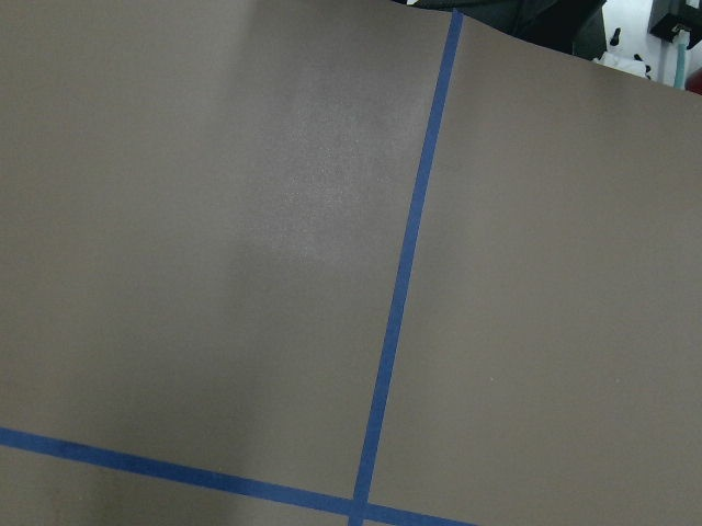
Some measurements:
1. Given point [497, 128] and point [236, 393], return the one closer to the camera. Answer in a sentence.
Point [236, 393] is in front.
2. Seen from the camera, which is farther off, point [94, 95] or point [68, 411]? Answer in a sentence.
The farther one is point [94, 95].
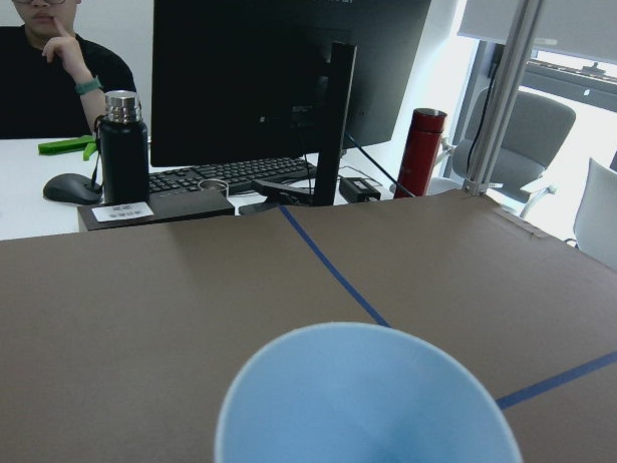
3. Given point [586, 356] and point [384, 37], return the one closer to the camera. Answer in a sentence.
Point [586, 356] is in front.
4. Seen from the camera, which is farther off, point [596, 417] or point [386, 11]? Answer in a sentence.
The farther one is point [386, 11].
